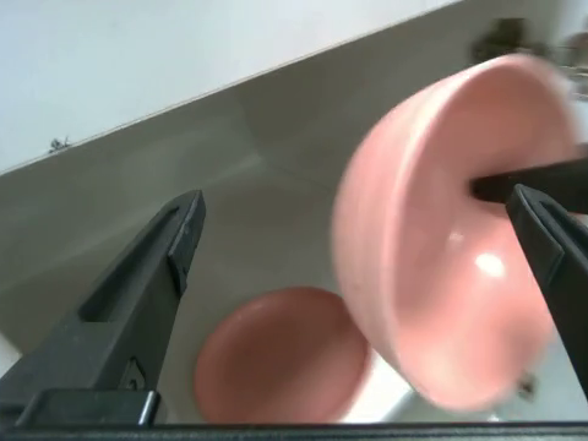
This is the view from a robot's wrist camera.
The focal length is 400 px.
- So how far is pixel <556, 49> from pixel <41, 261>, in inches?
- 26.6 inches.
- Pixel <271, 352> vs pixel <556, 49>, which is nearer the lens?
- Pixel <556, 49>.
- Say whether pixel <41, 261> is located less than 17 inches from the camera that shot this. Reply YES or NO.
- NO.
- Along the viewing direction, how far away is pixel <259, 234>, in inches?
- 22.8 inches.
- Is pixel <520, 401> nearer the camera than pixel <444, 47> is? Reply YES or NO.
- NO.
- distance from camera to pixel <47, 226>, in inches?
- 23.3 inches.
